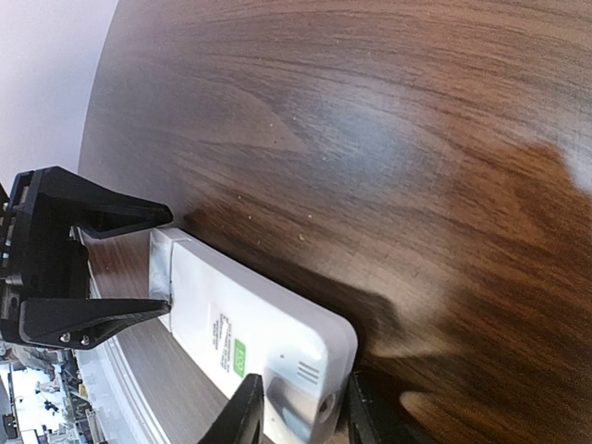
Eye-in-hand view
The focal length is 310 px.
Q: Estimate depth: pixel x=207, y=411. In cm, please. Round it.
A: roughly 16 centimeters
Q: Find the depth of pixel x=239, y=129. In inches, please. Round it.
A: roughly 5 inches
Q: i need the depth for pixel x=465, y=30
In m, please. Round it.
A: roughly 0.07 meters
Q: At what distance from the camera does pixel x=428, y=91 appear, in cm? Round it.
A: roughly 8 centimeters
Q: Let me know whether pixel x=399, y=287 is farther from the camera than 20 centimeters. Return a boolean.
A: false
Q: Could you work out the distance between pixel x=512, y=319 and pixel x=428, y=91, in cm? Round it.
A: roughly 7 centimeters
